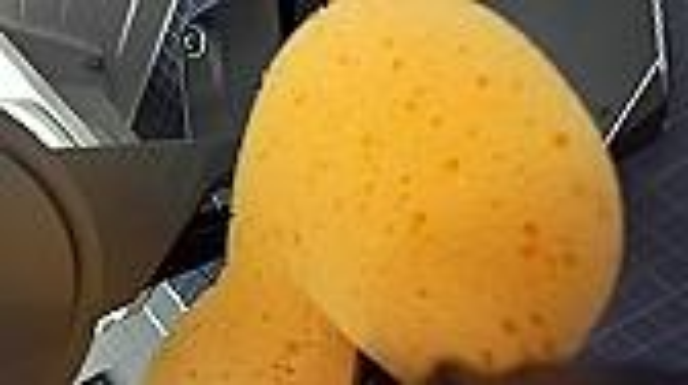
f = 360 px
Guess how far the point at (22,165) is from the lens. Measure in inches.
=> Roughly 4.3 inches.
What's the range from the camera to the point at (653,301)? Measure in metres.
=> 0.580 metres.
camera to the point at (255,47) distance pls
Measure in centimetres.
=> That's 55.4 centimetres.
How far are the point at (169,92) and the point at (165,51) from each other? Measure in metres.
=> I'd say 0.112 metres.
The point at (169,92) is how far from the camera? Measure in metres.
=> It's 1.012 metres away.
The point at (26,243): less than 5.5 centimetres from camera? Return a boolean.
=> false
